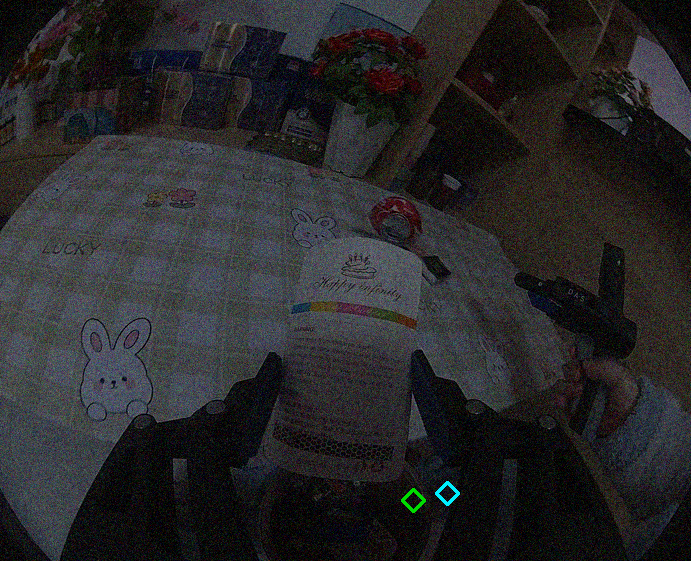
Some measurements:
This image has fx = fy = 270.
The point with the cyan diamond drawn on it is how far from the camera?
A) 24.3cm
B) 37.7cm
B
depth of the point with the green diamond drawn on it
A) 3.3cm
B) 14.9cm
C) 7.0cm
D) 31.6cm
D
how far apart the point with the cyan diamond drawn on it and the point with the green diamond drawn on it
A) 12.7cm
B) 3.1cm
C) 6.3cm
A
